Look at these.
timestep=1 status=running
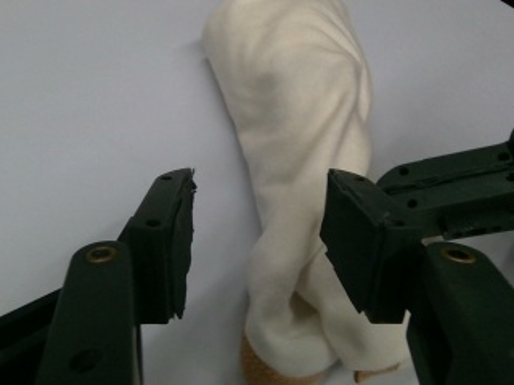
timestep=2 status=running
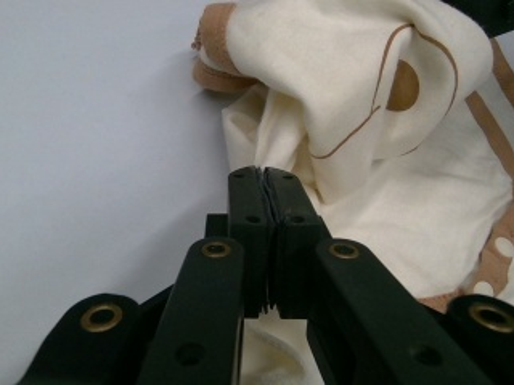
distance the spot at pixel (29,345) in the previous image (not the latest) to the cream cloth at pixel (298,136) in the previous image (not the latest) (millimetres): 104
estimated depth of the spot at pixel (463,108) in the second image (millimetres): 211
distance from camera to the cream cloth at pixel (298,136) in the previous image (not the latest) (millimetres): 133
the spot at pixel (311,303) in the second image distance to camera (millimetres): 82
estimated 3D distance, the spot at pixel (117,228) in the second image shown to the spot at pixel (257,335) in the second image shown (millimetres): 65
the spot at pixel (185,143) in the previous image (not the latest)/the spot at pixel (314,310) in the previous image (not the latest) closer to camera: spot at pixel (314,310) in the previous image (not the latest)
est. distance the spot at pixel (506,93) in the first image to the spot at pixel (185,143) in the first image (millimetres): 247
